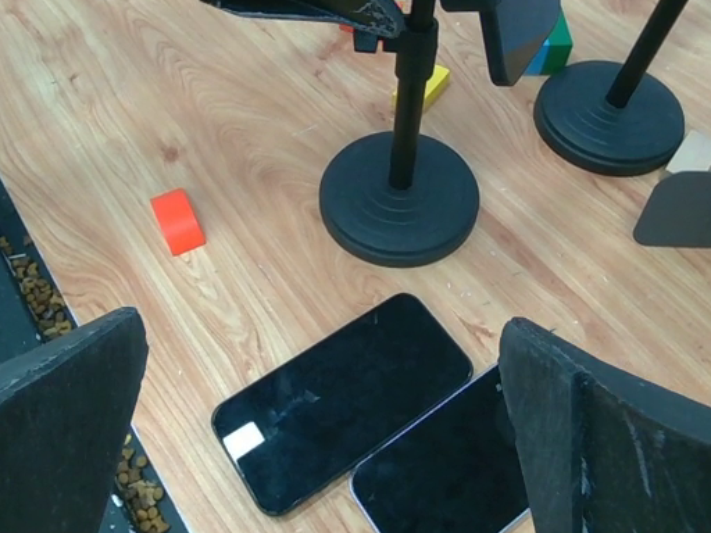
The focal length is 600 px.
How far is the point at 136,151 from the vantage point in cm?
45.2

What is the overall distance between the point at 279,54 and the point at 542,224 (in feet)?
0.868

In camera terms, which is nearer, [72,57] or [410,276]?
[410,276]

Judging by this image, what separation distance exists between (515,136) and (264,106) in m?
0.201

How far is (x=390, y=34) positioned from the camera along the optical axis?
0.258m

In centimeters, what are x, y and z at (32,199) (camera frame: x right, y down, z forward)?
(-23.7, -4.9, 42.9)

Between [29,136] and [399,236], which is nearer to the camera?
[399,236]

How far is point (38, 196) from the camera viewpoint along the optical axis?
0.430 m

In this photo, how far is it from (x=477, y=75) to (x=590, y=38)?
117 millimetres

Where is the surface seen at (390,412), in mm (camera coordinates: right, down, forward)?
(20, 83, 342)

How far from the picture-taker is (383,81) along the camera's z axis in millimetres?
493

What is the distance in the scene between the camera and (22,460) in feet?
0.309

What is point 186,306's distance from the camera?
0.385 m

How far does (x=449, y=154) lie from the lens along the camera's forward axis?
43.1cm

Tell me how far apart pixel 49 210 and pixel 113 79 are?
0.138 m

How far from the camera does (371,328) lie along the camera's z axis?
1.211ft

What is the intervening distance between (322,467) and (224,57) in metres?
0.355

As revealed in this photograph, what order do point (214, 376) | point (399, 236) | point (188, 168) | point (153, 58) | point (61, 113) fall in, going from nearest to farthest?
point (214, 376)
point (399, 236)
point (188, 168)
point (61, 113)
point (153, 58)

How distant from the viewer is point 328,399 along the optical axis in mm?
345

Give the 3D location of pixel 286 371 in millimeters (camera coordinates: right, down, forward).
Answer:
(-41, 62, 353)

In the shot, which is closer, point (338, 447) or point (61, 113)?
point (338, 447)

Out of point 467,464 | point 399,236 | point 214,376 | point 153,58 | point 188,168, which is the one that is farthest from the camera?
point 153,58

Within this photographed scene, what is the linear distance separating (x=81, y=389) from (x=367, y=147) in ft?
1.123
